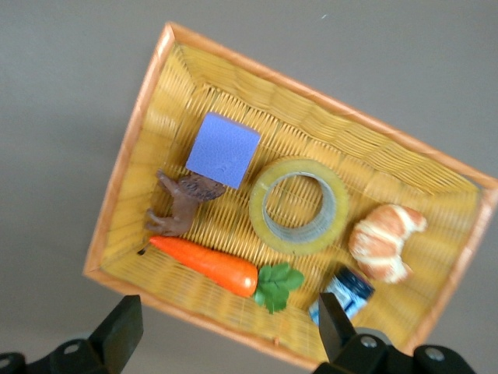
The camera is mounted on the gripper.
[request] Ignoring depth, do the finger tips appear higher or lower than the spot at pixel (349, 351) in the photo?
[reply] The finger tips are higher in the photo.
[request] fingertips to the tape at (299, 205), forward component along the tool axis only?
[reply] Roughly 22.1 cm ahead of the tips.
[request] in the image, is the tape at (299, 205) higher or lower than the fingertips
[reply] The tape at (299, 205) is higher in the image.
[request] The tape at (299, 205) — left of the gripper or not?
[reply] No.
